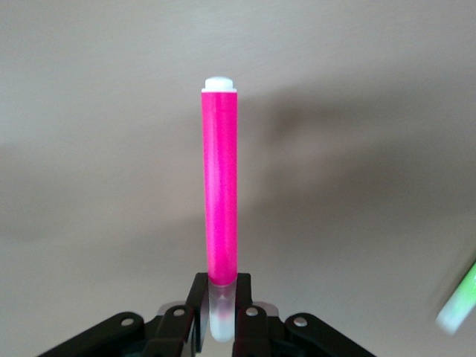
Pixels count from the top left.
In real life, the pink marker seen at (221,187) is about 3.8 inches long.
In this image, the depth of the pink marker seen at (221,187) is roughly 5.1 inches.
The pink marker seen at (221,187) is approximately 0.6 inches in width.
